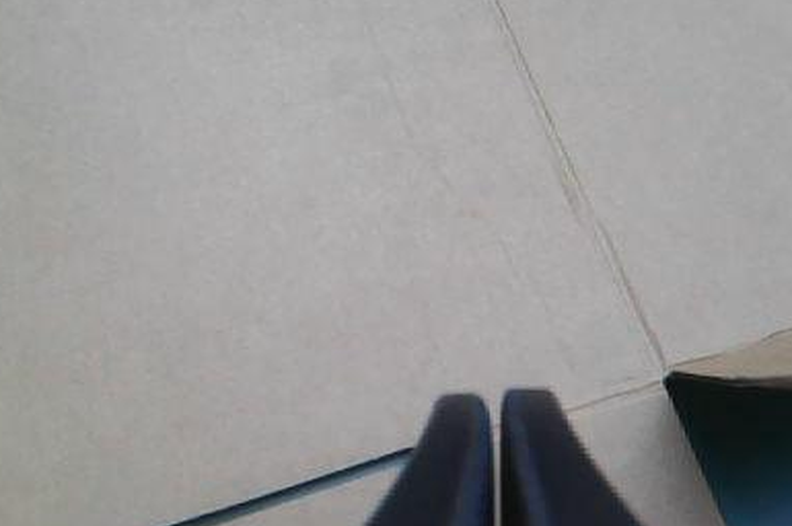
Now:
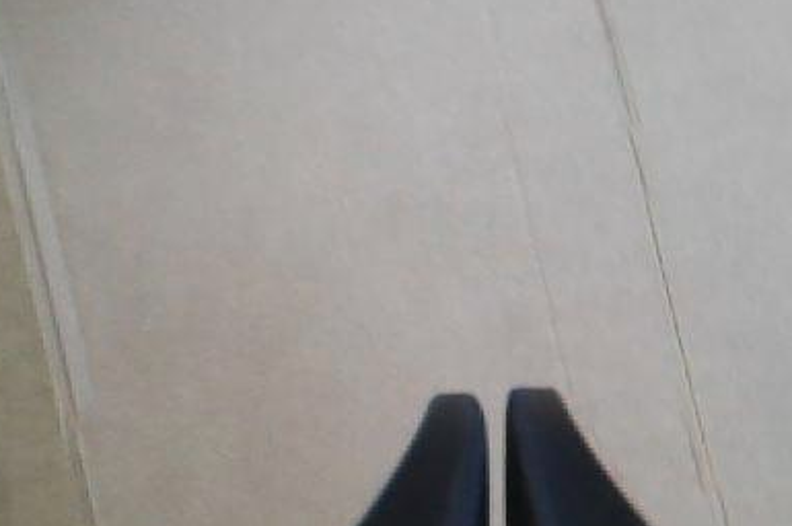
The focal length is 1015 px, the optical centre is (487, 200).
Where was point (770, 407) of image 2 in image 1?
[646, 131]
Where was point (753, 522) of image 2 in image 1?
[649, 250]
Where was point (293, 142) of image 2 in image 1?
out of view
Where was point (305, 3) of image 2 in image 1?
out of view
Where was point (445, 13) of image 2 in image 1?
out of view
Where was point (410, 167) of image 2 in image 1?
out of view
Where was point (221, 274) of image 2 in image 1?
[12, 55]
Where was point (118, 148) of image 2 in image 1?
out of view
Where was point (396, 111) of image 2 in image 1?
out of view
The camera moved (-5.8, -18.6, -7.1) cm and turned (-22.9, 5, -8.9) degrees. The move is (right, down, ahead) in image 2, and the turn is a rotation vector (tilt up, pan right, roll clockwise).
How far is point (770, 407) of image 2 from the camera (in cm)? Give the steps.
Match in image 1: (646, 131)
Lens distortion: small
With the camera's turn undone = (646, 131) rotated by (22.9, -5, 8.9) degrees = (612, -285)
Disparity in y = -285 − 407 = -692 px
Pixels from centre = -285 − 200 = -485 px
Depth = (focal length × move down − pixels from centre × move ahead) ÷ disparity = (1015 × (-18.6) − (-485) × (-7.1)) ÷ (-692) = (-18879 − 3443.5) ÷ (-692) = -22322.5 ÷ (-692) = 32.3 cm
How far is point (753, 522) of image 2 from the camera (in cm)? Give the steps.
Match in image 1: (649, 250)
Lens distortion: small
With the camera's turn undone = (649, 250) rotated by (22.9, -5, 8.9) degrees = (588, -148)
Disparity in y = -148 − 522 = -670 px
Pixels from centre = -148 − 200 = -348 px
Depth = (focal length × move down − pixels from centre × move ahead) ÷ disparity = (1015 × (-18.6) − (-348) × (-7.1)) ÷ (-670) = (-18879 − 2470.8) ÷ (-670) = -21349.8 ÷ (-670) = 31.9 cm
